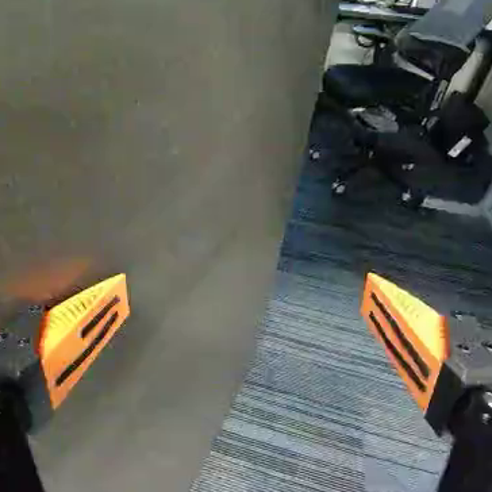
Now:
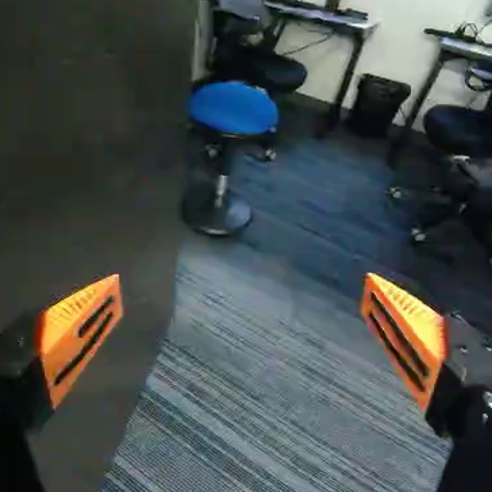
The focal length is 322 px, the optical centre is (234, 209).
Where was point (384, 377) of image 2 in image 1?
[325, 319]
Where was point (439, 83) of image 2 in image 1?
[333, 45]
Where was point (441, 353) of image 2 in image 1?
on the gripper
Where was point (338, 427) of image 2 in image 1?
[291, 374]
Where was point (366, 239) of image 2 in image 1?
[293, 201]
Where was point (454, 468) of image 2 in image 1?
on the gripper
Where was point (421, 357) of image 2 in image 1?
on the gripper
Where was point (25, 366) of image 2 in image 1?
on the gripper
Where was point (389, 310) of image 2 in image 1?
on the gripper
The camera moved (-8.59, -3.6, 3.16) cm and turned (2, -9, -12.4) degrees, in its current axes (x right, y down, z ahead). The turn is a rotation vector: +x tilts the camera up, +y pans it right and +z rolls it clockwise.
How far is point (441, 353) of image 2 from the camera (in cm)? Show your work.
Same point in image 1: it moves with the camera, so can't triangulate
Estimated depth ≈ 11.7 cm
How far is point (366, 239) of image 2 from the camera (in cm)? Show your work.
Same point in image 1: (293, 201)
Lens distortion: small
Corrected for the turn = (293, 201) rotated by (-2, 9, 12.4) degrees = (346, 231)
Shift in x = 346 - 366 = -20 px
Pixels from centre = 346 - 234 = 112 px
Depth = (focal length × move right - pixels from centre × move ahead) / shift = (322 × (-8.59) - 112 × 3.16) / (-20) = (-2765.98 - 353.92) / (-20) = -3119.9 / (-20) = 156.0 cm
